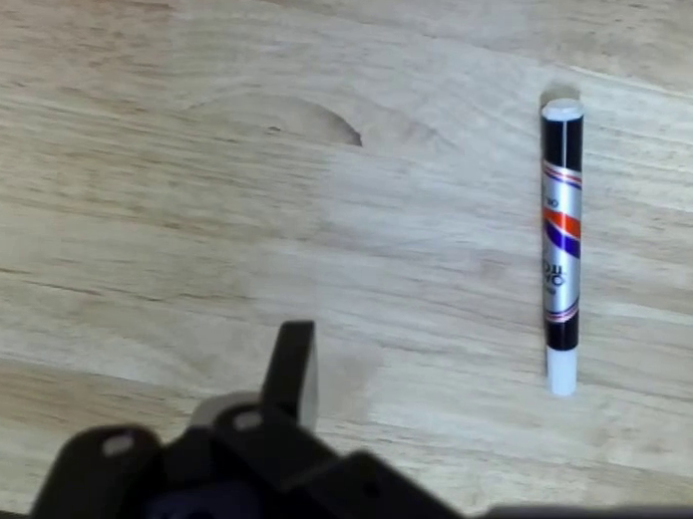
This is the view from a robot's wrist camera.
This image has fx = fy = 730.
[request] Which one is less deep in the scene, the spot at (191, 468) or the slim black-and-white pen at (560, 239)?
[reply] The spot at (191, 468)
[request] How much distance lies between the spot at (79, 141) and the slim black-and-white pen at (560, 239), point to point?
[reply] 212mm
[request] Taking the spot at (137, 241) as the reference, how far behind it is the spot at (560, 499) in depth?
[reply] 64mm
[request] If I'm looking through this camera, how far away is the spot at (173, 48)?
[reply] 299mm
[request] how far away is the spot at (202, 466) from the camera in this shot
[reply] 113mm
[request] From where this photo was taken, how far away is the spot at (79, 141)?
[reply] 323mm
